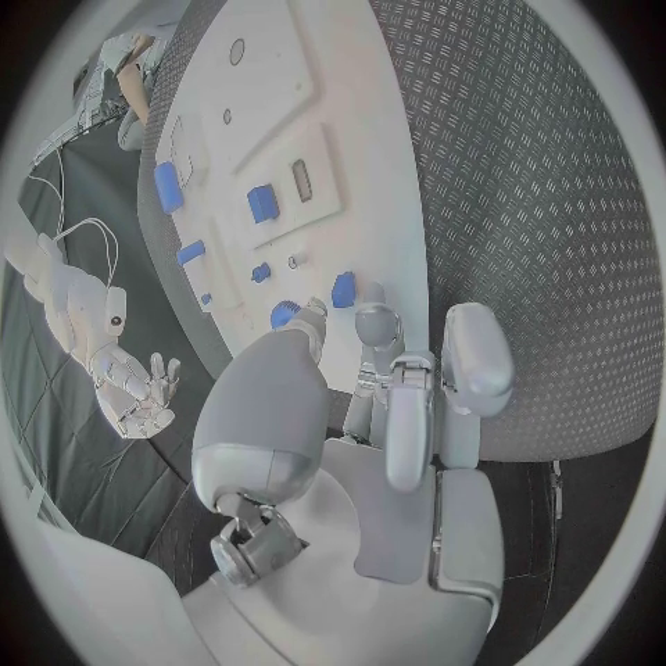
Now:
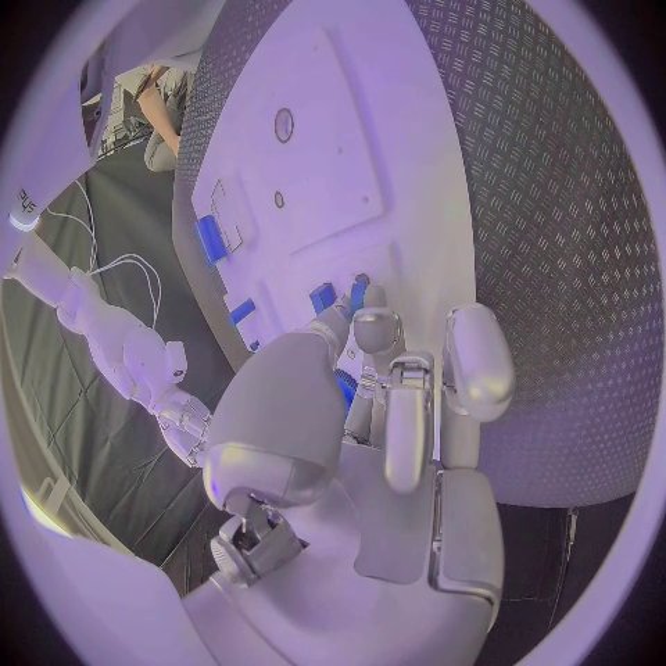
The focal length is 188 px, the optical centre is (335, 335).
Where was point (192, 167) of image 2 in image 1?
[158, 123]
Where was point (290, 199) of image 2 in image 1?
[236, 110]
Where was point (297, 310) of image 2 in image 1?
[241, 234]
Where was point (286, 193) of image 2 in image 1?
[233, 107]
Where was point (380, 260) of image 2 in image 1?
[313, 139]
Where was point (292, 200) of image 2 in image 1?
[237, 111]
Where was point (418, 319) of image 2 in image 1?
[357, 200]
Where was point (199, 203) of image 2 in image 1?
[161, 157]
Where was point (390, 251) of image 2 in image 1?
[322, 129]
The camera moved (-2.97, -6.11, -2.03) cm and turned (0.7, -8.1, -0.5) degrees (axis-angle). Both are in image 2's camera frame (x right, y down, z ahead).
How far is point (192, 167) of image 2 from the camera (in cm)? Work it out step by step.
Match in image 1: (158, 123)
Lens distortion: too large to triangulate
Depth by eye ~ 21.8 cm
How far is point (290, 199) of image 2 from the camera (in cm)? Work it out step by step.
Match in image 1: (236, 110)
Lens distortion: too large to triangulate
Depth by eye ~ 13.7 cm
